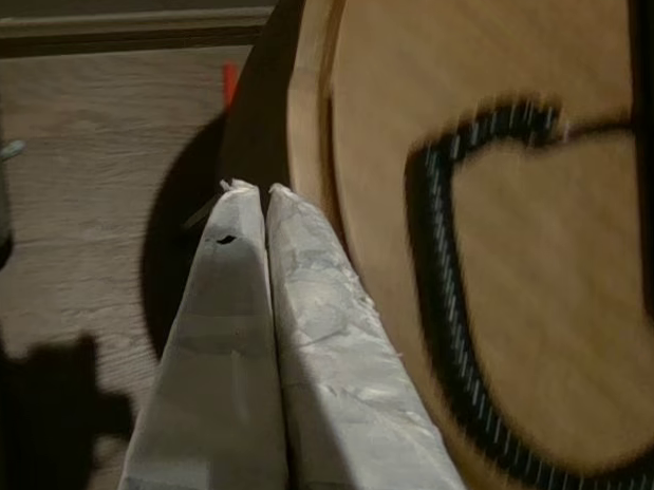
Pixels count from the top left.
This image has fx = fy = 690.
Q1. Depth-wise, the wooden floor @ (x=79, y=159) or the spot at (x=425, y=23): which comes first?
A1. The spot at (x=425, y=23)

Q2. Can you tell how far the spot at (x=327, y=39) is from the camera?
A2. 10.6 inches

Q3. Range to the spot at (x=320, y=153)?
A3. 10.5 inches

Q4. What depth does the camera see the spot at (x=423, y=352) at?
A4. 10.7 inches

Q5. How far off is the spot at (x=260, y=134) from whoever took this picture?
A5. 11.2 inches

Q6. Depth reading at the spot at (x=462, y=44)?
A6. 11.6 inches

